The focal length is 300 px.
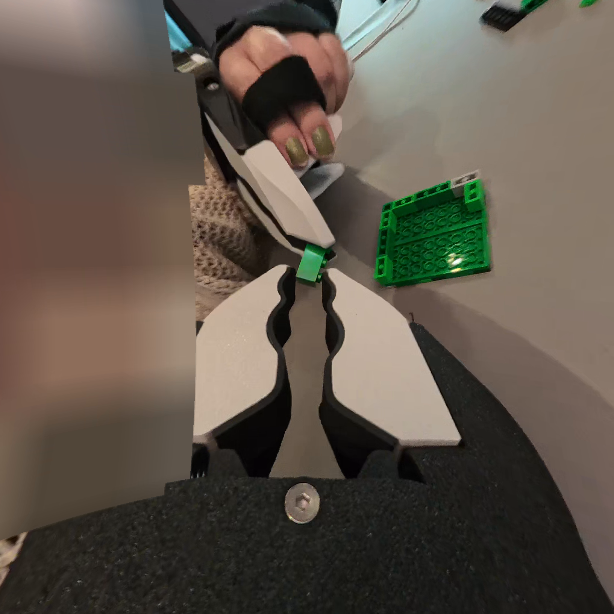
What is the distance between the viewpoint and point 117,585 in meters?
0.04

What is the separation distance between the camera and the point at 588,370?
0.13 metres

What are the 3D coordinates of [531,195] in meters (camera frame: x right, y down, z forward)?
(0.129, -0.065, 0.172)

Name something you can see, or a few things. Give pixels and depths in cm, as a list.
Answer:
- grey table (531, 323): 14.6 cm
- green baseplate (437, 245): 19.2 cm
- brick (310, 265): 14.2 cm

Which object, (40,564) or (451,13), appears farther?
(451,13)

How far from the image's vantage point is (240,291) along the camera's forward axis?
108 mm

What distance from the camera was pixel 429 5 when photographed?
1.144ft

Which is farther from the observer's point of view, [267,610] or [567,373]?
[567,373]

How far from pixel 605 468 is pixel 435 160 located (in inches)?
8.31

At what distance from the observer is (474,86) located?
0.24 m

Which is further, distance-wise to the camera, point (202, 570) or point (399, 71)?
point (399, 71)

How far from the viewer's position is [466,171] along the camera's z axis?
209 mm

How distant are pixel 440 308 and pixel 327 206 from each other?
170mm

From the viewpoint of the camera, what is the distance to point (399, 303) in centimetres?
19.8

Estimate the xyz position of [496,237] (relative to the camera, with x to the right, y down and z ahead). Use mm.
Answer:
(110, -42, 175)

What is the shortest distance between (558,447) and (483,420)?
0.09m

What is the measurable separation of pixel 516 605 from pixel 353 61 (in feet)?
1.80

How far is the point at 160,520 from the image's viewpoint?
48 millimetres
